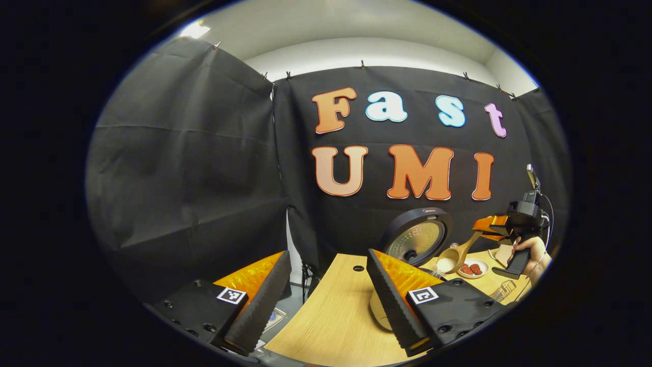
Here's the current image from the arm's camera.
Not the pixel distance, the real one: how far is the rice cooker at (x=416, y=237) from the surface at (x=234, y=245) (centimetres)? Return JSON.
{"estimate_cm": 71.7}
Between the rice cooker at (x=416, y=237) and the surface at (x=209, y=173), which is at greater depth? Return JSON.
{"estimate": "surface at (x=209, y=173)"}
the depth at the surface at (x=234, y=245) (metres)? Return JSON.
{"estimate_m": 0.603}
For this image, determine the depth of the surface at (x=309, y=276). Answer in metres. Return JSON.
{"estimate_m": 1.165}
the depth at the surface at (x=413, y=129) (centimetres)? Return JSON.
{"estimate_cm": 74.4}
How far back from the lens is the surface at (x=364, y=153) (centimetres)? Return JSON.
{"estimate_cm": 84.8}
